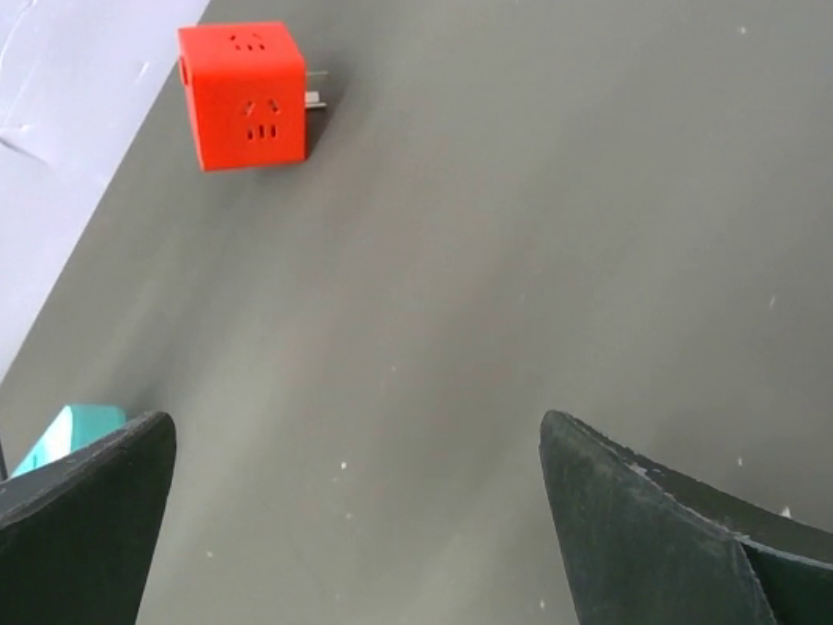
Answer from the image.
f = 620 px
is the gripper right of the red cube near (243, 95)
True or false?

True.

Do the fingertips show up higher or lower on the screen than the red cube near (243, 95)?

Lower.

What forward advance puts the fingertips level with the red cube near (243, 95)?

22.3 centimetres.

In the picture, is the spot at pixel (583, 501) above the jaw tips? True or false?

False.

